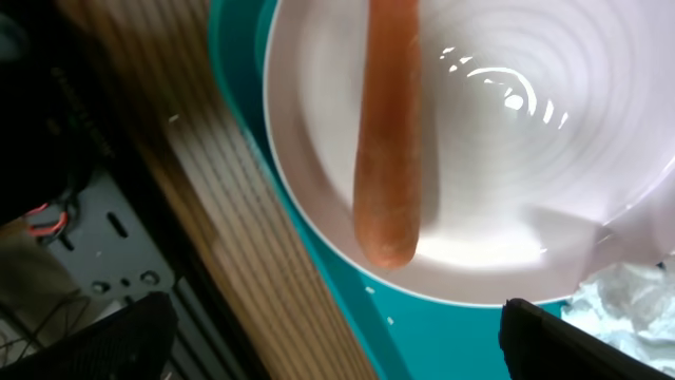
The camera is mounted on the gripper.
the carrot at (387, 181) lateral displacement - right 20 millimetres
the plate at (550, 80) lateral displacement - right 86 millimetres
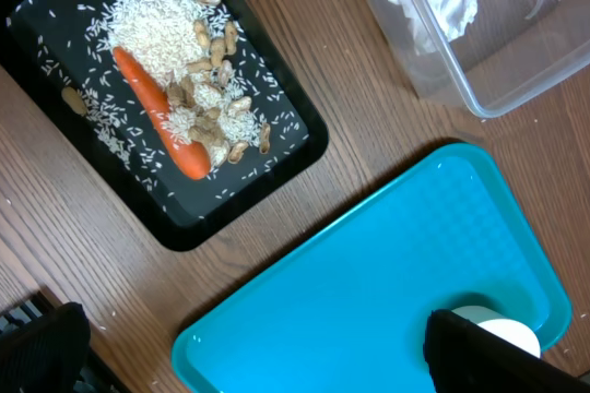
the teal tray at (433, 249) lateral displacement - right 198 millimetres
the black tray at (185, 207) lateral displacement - left 74 millimetres
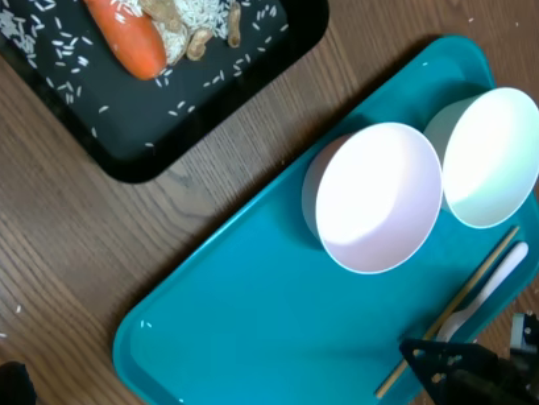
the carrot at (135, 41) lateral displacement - left 61 millimetres
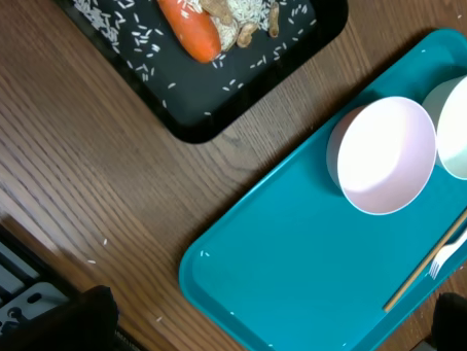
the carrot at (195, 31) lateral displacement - left 61 millimetres
